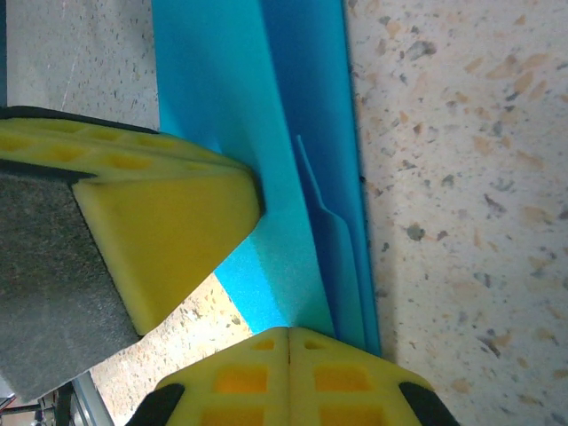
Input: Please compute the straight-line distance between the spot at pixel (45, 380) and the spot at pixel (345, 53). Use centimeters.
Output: Roughly 9.8 cm.
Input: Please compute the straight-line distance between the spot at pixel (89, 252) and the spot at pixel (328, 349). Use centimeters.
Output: Roughly 5.3 cm.
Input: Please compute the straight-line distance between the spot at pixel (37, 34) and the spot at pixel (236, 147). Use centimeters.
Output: Roughly 32.8 cm.
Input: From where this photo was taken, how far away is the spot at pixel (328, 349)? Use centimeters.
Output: Roughly 7.7 cm.
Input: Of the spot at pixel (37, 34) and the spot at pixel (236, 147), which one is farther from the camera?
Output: The spot at pixel (37, 34).
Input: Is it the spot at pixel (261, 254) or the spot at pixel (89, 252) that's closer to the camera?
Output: The spot at pixel (89, 252).
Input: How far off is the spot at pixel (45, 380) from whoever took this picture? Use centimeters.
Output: Roughly 7.4 cm.
